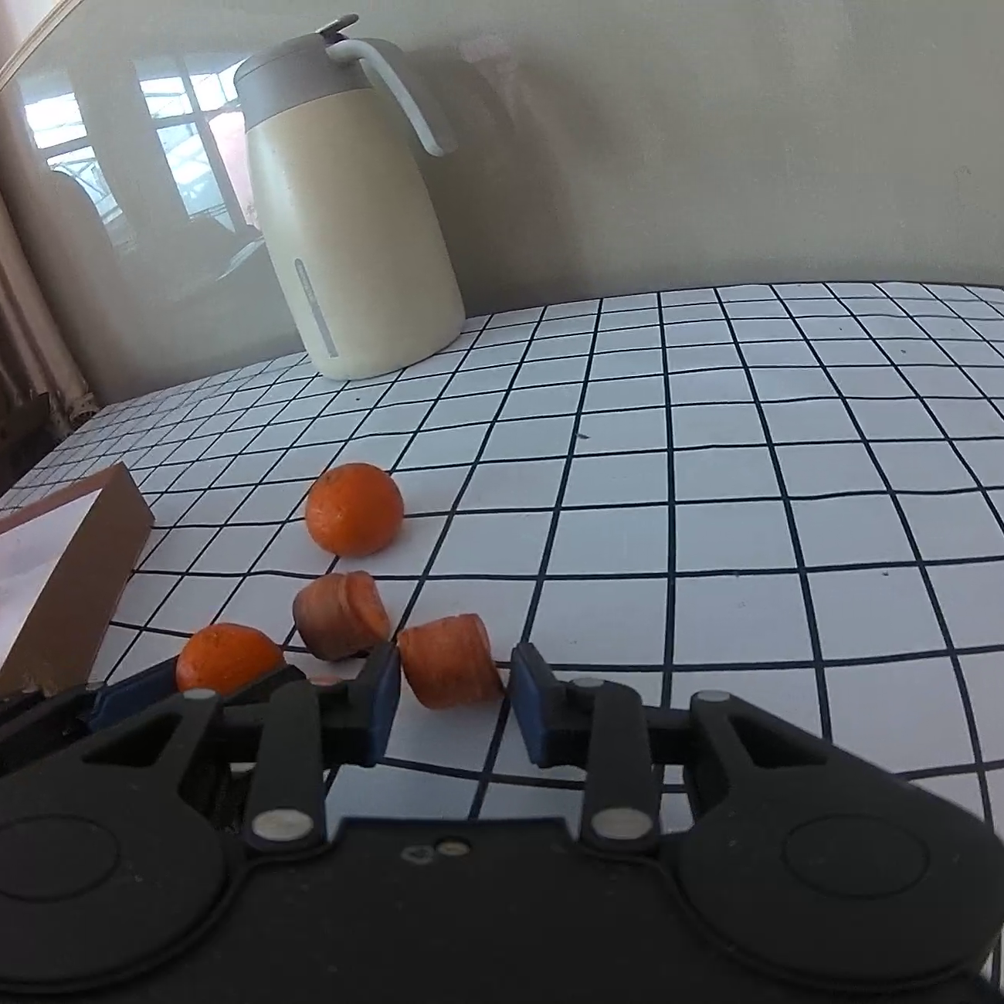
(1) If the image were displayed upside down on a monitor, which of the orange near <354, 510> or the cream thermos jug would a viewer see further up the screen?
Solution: The orange.
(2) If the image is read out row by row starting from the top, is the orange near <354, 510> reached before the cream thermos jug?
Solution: No.
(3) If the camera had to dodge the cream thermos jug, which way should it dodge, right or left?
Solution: Right.
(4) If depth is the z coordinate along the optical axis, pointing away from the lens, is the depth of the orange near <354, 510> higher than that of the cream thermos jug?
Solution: No.
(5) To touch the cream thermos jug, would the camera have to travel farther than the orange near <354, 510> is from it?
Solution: Yes.
